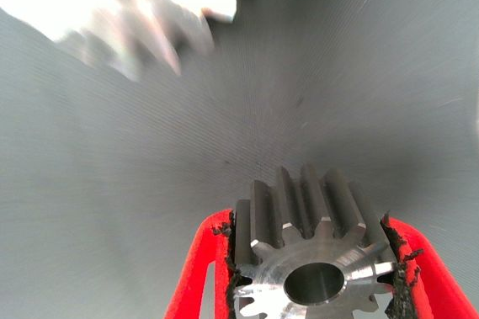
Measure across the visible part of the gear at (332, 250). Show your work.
Real size ≈ 3.8 cm
Opposite edges: (235, 250), (391, 250)
Size in pixels = 391 − 235 = 156 px
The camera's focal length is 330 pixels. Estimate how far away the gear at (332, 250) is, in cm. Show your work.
Distance from the camera = focal length × real size ÷ size in pixels = 330 × 3.8 ÷ 156 = 8.0 cm
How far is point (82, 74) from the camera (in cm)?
10.7
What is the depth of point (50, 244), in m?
0.142
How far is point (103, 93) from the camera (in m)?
0.111
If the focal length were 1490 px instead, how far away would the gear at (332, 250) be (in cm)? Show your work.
Distance from the camera = focal length × real size ÷ size in pixels = 1490 × 3.8 ÷ 156 = 36.3 cm
